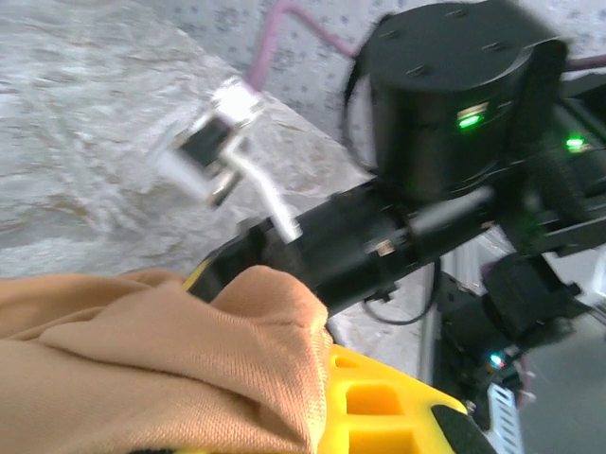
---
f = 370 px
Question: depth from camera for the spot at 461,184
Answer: approximately 15.3 cm

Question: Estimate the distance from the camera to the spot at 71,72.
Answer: approximately 39.6 cm

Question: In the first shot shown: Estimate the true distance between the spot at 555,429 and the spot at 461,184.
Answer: approximately 44.1 cm

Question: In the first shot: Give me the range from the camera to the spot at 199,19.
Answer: approximately 64.1 cm

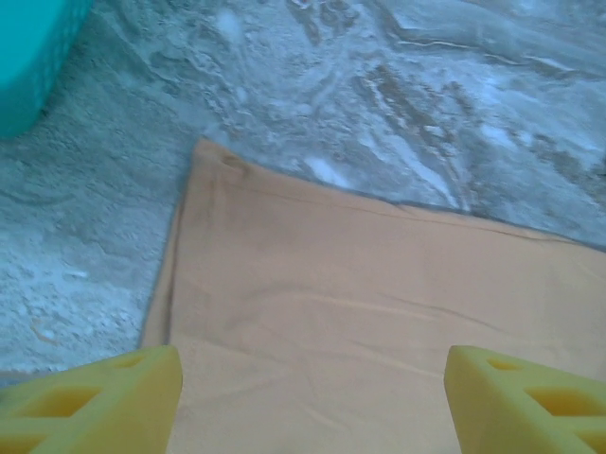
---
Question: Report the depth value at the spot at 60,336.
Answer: approximately 16.9 cm

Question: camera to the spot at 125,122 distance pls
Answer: approximately 19.6 cm

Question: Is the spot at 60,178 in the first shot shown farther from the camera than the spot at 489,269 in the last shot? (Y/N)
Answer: Y

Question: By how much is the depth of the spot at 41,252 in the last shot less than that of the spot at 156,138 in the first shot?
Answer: 22.8 cm

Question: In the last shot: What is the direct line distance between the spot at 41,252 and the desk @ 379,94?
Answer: approximately 22.1 cm

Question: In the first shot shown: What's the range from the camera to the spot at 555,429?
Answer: approximately 43.1 cm

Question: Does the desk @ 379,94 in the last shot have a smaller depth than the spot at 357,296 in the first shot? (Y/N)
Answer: N

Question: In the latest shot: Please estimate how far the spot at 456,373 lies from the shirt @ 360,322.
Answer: approximately 13.7 cm

